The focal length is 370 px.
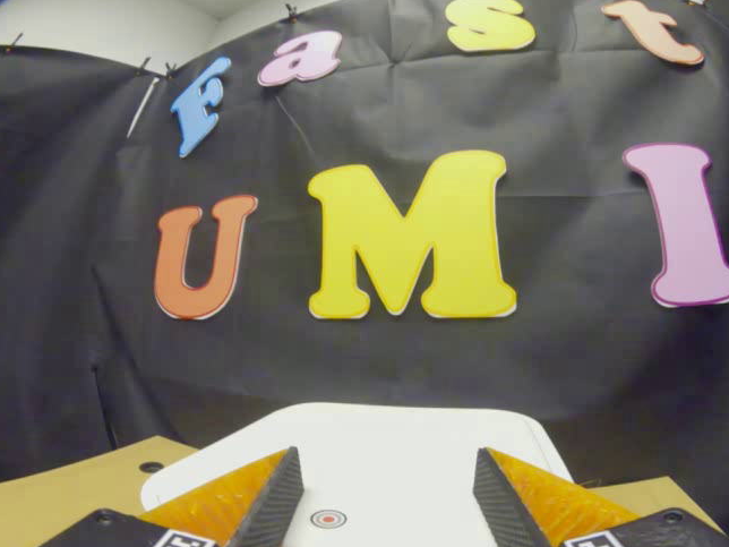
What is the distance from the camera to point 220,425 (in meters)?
0.708

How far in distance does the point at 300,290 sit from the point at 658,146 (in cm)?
72.2

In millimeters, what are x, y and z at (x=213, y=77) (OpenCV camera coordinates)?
(-477, -701, 897)

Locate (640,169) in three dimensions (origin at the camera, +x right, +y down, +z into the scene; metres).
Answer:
(0.443, -0.211, 0.442)

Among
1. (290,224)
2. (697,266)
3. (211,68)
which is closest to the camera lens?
(697,266)

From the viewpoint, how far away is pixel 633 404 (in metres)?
0.417

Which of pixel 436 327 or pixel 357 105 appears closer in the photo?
pixel 436 327

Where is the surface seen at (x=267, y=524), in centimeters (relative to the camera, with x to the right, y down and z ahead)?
(-3.5, 9.4, 9.1)

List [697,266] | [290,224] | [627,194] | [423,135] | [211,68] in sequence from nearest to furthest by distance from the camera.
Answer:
[697,266] < [627,194] < [423,135] < [290,224] < [211,68]

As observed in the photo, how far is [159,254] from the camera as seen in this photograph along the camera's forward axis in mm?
834

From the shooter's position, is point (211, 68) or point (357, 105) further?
point (211, 68)

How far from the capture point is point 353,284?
637mm

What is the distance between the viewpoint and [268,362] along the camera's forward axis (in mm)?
680

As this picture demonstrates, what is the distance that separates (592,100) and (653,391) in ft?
1.948

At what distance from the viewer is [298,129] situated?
0.731 metres

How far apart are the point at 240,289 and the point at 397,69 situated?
62.9cm

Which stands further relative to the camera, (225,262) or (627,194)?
(225,262)

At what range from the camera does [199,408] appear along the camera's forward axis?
73.3cm

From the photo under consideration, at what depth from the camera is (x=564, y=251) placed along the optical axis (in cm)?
49.9

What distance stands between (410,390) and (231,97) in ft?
3.061

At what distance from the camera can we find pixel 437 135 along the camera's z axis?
0.611 meters

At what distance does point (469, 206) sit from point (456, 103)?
248mm

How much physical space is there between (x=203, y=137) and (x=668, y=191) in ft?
3.440
